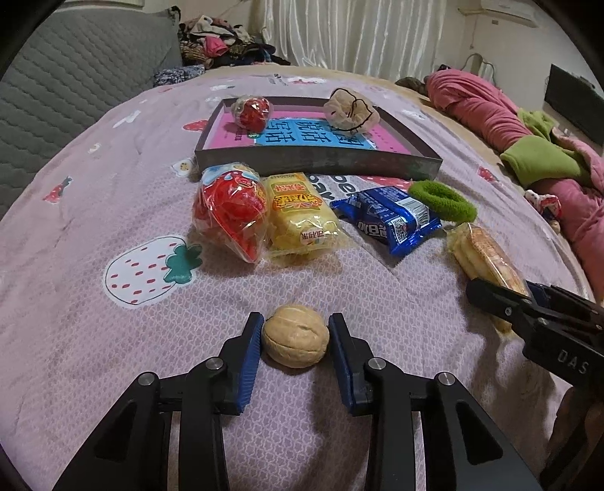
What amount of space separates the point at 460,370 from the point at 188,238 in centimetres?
20.2

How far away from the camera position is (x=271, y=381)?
3.98 inches

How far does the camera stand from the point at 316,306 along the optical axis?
13.2 cm

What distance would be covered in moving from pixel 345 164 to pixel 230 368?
9.07 inches

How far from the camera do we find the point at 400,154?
0.236 meters

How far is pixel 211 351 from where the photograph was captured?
0.355 ft

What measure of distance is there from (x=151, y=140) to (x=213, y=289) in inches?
12.06

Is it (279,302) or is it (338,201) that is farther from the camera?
(338,201)

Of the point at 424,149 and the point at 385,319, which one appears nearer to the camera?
the point at 385,319

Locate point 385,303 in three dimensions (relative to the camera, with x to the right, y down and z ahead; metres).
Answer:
(0.054, 0.027, 0.134)

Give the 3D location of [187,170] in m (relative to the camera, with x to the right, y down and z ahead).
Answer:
(-0.123, -0.098, 0.225)

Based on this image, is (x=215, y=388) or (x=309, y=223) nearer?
(x=215, y=388)

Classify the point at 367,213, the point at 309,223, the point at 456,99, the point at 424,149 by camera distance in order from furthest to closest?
the point at 456,99 → the point at 424,149 → the point at 367,213 → the point at 309,223

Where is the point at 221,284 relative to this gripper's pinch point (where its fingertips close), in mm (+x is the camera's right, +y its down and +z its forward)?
(-46, -19, 4)

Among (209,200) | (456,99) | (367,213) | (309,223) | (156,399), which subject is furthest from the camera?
(456,99)

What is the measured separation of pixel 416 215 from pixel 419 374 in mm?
115

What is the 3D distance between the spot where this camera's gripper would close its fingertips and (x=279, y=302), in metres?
0.014

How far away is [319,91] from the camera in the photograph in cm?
48.3

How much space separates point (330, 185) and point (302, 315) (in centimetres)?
16.3

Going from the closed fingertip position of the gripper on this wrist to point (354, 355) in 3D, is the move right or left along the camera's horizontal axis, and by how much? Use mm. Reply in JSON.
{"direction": "right", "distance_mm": 23}

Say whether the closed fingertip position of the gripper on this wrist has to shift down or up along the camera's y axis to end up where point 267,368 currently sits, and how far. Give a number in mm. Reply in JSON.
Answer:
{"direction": "down", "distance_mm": 19}

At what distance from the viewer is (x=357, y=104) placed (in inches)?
12.22

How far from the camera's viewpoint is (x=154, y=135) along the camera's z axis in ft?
0.947

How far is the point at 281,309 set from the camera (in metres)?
0.112

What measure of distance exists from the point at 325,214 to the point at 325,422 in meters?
0.122

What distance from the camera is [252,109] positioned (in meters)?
0.272

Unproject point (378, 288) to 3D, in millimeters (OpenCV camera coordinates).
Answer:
(51, 19, 142)
